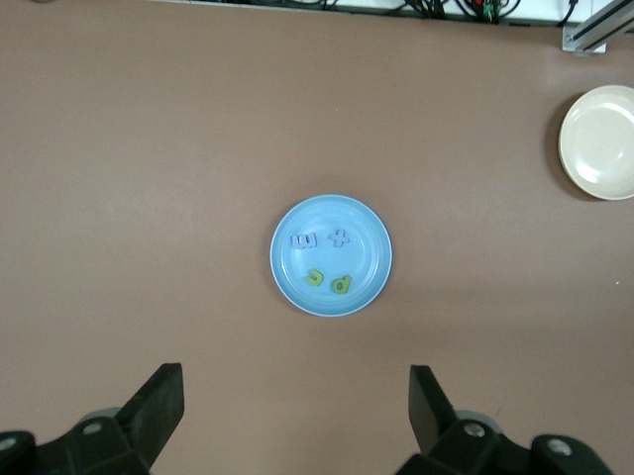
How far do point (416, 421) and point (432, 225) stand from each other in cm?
56.1

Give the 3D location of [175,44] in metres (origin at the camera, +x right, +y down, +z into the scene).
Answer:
(-0.241, -0.331, 0.637)

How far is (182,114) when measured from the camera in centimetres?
63.7

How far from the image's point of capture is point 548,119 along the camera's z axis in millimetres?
683

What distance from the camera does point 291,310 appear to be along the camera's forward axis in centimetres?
65.0

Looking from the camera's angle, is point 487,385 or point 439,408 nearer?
point 439,408

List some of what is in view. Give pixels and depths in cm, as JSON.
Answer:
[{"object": "blue plate", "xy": [331, 211], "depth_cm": 64.6}, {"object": "cream-white plate", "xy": [600, 142], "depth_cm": 67.5}]

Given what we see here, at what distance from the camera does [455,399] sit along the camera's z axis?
0.670 meters

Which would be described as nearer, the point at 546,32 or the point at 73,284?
the point at 73,284

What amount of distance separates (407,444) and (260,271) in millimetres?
396

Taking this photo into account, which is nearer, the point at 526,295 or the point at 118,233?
the point at 118,233

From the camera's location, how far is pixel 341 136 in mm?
656

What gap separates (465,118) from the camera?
67.2 centimetres

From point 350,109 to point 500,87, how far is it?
0.899 ft

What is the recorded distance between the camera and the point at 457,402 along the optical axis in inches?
26.39

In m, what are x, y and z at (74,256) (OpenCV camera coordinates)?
(-0.403, 0.025, 0.625)

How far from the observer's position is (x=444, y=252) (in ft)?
2.193

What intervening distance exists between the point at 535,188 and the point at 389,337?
372 mm
